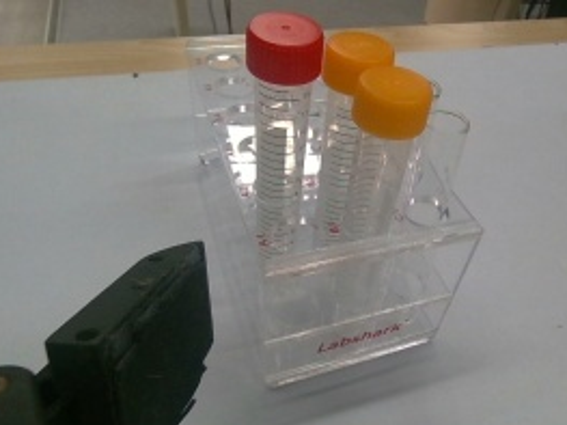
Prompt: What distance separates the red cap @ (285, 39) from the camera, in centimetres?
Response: 12.0 centimetres

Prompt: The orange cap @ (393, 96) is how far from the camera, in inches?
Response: 4.7 inches

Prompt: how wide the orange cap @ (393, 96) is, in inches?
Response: 0.8 inches

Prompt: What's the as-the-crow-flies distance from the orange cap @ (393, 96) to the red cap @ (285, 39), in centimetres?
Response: 3.1 centimetres

